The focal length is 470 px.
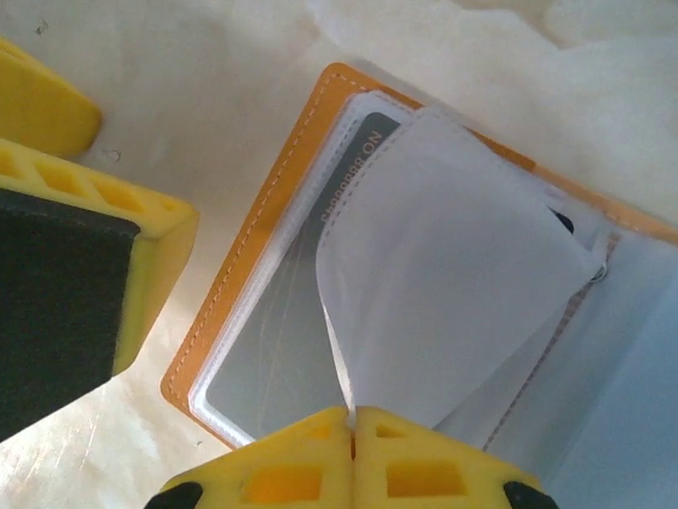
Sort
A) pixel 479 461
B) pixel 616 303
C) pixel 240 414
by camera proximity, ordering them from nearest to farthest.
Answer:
pixel 479 461 < pixel 616 303 < pixel 240 414

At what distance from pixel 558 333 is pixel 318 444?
65 mm

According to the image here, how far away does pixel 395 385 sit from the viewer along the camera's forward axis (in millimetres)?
115

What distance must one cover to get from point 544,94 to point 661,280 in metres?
0.05

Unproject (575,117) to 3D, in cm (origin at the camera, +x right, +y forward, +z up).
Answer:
(5.7, 11.2, 3.3)

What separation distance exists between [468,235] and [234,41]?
3.58 inches

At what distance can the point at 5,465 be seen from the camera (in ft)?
0.52

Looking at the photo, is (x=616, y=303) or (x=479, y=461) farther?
(x=616, y=303)

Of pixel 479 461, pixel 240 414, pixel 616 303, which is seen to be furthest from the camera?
pixel 240 414

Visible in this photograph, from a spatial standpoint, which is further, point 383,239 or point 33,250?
point 383,239

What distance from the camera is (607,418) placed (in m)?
0.10

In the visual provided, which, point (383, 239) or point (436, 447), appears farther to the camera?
point (383, 239)

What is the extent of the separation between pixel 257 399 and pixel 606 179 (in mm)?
106

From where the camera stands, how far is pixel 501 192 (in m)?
0.11

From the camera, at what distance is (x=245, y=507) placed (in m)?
0.06

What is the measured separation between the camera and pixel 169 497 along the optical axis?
0.06 m

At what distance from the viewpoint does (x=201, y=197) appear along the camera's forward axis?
14.2 centimetres

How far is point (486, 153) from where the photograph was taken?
0.11 metres

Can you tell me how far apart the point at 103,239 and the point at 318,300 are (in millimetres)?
62

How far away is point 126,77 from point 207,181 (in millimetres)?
47

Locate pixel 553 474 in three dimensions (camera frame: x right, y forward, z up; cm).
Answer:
(5.0, 10.7, -5.1)

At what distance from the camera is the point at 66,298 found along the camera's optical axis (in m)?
0.08

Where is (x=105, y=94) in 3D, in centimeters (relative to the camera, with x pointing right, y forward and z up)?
(-7.7, 15.5, 5.3)
